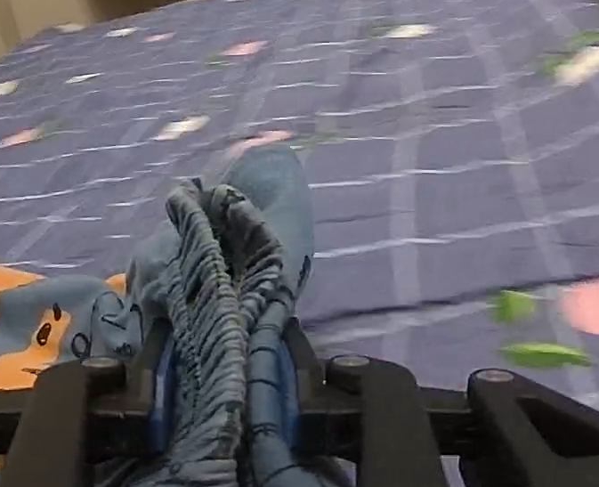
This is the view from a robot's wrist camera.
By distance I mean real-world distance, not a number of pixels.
Quick check: how far is pixel 341,4 from pixel 327,443? Answer in a sentence. The segment joining pixel 341,4 and pixel 327,443 has a length of 786 mm.
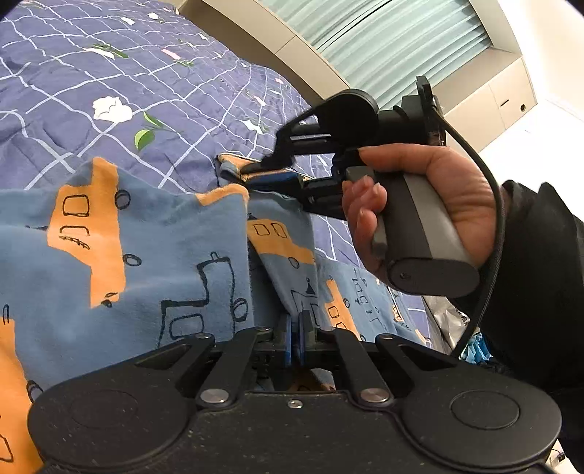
Quick check: how far is pixel 446,363 from pixel 495,129? Answer in a sentence. The segment joining pixel 446,363 and pixel 495,129 has a length of 2617 mm.
